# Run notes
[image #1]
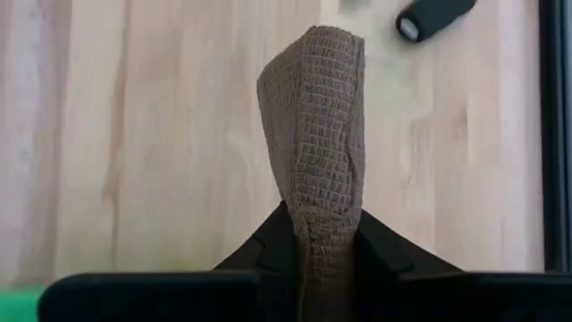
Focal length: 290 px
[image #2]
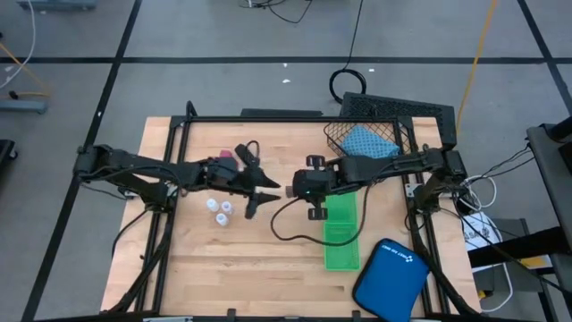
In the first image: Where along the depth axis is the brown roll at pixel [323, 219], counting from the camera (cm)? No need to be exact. Roughly 8 cm.
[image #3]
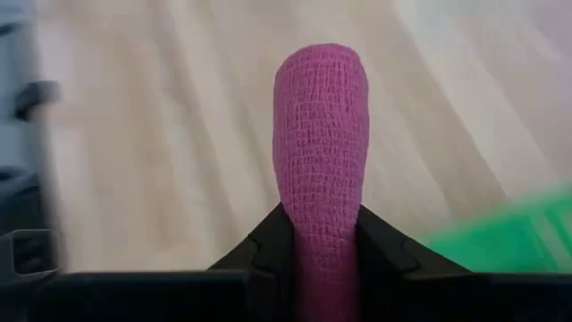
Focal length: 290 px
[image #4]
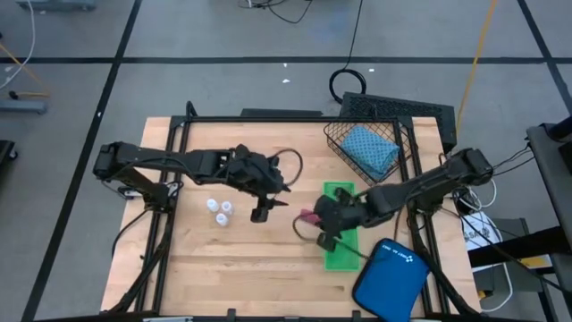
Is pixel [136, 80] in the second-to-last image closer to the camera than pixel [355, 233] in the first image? No.
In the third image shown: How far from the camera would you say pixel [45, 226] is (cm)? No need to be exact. Roughly 26 cm.
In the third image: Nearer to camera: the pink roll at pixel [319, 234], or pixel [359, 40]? The pink roll at pixel [319, 234].
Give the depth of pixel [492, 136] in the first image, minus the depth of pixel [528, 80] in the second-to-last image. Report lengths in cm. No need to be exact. 8 cm.
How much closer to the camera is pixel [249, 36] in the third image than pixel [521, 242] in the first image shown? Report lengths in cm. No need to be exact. 5 cm.
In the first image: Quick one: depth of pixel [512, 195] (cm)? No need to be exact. Roughly 34 cm.
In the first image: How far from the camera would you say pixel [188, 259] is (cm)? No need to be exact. Roughly 26 cm.
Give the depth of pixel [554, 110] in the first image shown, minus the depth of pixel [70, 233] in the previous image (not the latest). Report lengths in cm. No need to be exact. 9 cm.
